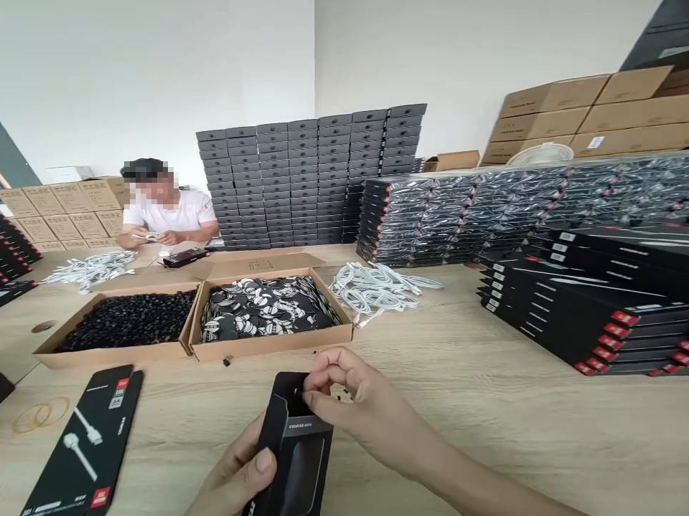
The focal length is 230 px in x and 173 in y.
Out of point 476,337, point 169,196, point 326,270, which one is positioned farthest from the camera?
point 169,196

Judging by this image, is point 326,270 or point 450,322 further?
point 326,270

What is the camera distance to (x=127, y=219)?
0.90 m

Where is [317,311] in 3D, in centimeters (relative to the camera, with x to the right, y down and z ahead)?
(-6.0, 16.1, 54.2)

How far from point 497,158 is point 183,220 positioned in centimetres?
295.7

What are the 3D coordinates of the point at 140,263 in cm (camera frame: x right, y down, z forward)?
(-83.8, 3.1, 75.2)

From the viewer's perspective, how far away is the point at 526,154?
240.1 cm

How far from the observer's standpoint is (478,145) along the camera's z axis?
3690mm

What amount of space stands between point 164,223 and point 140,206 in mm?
164

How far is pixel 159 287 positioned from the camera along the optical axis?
0.53 m

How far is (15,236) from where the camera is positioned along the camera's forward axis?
1.994ft

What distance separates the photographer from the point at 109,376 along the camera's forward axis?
1.064ft

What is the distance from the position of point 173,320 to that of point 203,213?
0.85 meters

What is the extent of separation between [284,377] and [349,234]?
0.87 metres

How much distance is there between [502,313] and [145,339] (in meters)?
0.76

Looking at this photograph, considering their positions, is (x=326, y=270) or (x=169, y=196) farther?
(x=169, y=196)

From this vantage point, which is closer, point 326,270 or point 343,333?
point 343,333

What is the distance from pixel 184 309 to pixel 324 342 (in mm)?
354

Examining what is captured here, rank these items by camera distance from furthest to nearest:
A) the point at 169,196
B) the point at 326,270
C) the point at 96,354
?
1. the point at 169,196
2. the point at 326,270
3. the point at 96,354

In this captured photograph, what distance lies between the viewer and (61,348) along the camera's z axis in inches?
12.01

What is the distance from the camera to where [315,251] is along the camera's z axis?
914 millimetres

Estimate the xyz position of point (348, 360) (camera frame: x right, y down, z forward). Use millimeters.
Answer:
(3, 140, 258)

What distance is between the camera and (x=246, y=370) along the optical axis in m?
0.39
